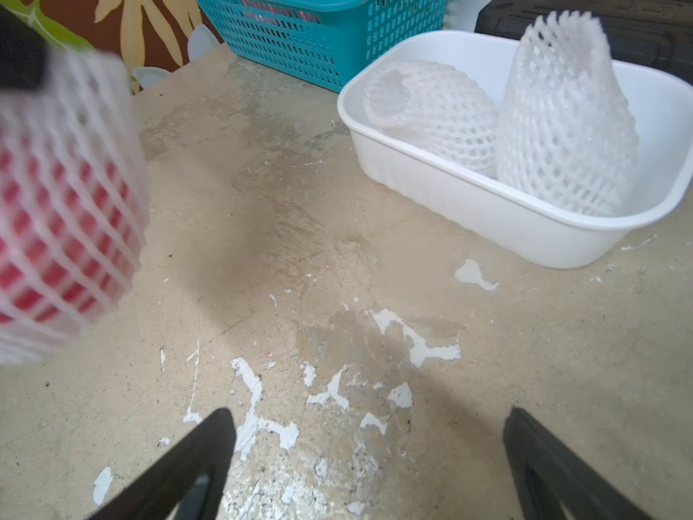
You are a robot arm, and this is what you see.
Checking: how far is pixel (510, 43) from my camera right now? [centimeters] 25.0 centimeters.
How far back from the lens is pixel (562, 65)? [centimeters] 12.8 centimeters.
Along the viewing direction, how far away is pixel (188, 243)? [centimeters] 28.6 centimeters.
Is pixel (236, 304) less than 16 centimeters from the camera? No.
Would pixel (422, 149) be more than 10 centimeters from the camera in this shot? Yes.
